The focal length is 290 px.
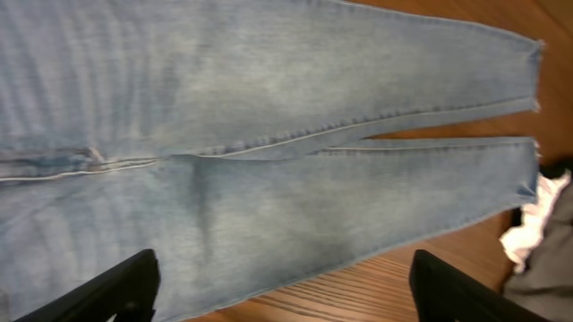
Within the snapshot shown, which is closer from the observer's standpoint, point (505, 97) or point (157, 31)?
point (157, 31)

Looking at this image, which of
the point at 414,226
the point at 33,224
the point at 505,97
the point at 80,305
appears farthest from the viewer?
the point at 505,97

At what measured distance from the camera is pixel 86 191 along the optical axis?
314mm

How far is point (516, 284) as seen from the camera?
549 millimetres

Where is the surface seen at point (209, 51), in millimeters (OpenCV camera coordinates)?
(-92, -130, 339)

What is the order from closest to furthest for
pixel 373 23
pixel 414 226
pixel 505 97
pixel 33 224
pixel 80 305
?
pixel 80 305, pixel 33 224, pixel 373 23, pixel 414 226, pixel 505 97

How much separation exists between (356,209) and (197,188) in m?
0.229

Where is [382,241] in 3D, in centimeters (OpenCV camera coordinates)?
(14.9, 12.4, 45.2)

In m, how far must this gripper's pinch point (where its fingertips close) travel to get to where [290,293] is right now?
0.350

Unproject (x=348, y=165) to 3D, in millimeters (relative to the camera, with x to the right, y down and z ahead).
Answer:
(88, 4, 417)

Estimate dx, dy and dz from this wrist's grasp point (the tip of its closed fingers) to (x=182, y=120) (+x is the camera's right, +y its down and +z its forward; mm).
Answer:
(-121, -82, 242)

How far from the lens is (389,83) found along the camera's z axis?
16.68 inches

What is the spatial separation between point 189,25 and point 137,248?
0.867ft

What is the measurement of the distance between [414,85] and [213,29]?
30.0 centimetres

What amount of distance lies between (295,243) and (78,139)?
0.289 meters

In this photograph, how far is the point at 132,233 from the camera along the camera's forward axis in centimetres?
33.4

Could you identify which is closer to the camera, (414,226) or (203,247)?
(203,247)

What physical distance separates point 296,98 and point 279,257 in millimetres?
215

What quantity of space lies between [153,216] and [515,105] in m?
0.614

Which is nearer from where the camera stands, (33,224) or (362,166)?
(33,224)

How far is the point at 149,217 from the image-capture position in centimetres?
33.8

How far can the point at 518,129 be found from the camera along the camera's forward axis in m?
0.525

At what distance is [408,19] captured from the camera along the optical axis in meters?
0.422

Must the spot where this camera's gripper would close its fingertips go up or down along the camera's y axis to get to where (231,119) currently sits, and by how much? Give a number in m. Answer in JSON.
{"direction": "up", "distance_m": 0.086}

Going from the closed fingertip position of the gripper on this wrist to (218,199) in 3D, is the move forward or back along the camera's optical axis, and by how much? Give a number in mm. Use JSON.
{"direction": "forward", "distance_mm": 266}

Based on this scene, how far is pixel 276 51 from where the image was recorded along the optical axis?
0.365 metres

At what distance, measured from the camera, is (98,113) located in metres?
0.309
